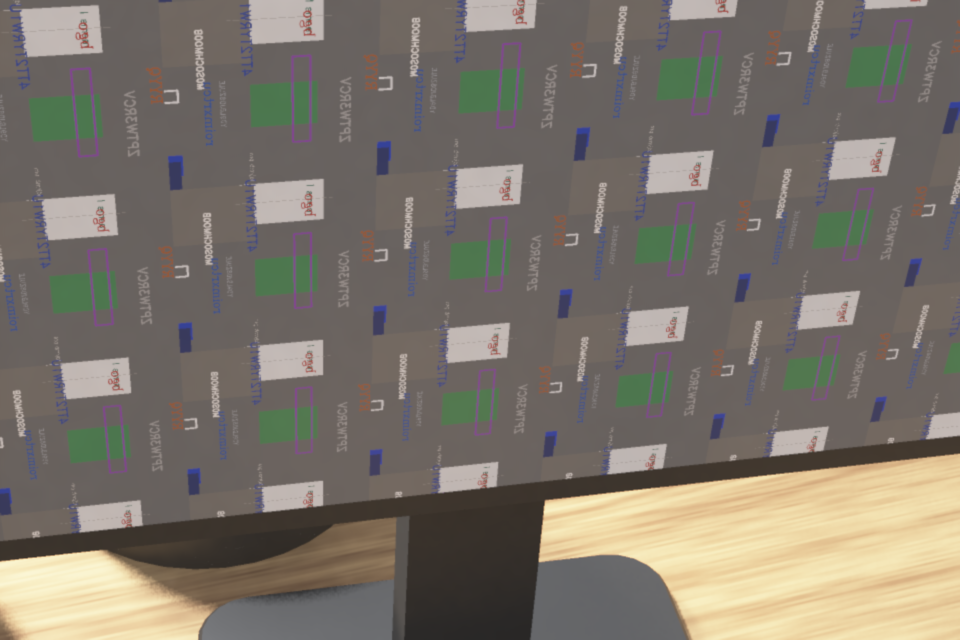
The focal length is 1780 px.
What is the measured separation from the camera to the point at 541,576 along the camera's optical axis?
83.7 centimetres

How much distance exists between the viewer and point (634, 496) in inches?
35.38

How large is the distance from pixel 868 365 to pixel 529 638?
18.8 centimetres

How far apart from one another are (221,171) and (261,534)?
1.005 feet

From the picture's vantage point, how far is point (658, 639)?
81.0 cm

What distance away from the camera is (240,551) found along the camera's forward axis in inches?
33.07

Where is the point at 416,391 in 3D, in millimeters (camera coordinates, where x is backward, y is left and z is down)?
(-645, 23, 26)

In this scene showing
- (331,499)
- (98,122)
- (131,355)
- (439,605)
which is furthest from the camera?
(439,605)

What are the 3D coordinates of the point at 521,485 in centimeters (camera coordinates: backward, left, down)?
(-68.7, -1.6, 6.4)

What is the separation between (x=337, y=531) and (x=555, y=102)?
0.347m

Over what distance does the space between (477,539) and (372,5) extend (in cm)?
25.2

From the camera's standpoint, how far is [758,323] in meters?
0.661

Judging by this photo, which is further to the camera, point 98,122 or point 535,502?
point 535,502

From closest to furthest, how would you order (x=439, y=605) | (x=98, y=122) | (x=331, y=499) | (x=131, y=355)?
1. (x=98, y=122)
2. (x=131, y=355)
3. (x=331, y=499)
4. (x=439, y=605)

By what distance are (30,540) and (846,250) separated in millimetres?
316

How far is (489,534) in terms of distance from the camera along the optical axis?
714mm

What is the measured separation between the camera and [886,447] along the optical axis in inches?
28.28

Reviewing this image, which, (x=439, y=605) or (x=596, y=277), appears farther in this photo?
(x=439, y=605)

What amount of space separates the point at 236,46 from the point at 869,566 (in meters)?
0.465

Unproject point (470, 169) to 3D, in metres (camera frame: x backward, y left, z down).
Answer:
(-0.591, 0.003, -0.050)

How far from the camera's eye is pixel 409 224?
599 millimetres

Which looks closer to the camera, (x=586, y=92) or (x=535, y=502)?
(x=586, y=92)

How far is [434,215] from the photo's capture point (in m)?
0.599
